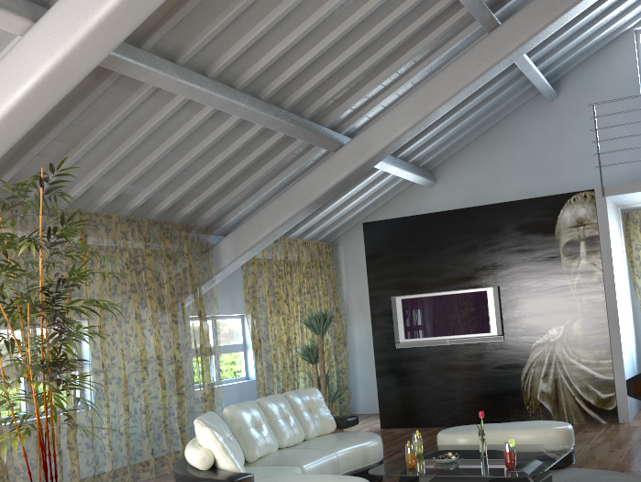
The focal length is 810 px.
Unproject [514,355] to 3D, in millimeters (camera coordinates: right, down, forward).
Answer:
(2262, 1334, 9406)

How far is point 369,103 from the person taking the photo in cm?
885

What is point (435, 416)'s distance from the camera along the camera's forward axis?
9.78 m

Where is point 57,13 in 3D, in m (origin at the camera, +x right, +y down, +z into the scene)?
(-1.52, -1.31, 4.78)

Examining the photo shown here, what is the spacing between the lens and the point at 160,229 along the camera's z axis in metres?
12.1

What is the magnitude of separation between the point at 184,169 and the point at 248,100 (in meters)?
1.25

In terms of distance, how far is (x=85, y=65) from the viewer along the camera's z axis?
16.2 feet

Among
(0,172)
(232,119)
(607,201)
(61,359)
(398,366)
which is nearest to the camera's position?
(61,359)

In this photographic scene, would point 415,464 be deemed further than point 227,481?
Yes

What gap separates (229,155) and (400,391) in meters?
3.79

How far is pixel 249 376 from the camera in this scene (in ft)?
37.5

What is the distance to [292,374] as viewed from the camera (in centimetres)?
1669

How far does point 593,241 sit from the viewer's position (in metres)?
9.10

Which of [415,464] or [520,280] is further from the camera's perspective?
[520,280]

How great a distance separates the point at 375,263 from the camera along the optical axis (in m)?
10.2

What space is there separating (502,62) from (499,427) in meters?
3.63

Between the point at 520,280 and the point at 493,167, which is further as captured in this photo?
the point at 493,167

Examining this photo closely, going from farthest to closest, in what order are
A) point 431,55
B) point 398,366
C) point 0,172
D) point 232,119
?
point 398,366 > point 431,55 > point 232,119 > point 0,172

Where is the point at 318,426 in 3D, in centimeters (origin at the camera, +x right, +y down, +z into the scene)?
(-2, 158, 685)

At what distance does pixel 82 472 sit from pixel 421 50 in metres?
6.83

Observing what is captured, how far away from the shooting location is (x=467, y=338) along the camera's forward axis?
31.6ft

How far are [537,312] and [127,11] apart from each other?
6228 millimetres

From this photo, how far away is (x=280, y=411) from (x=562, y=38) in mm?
6153
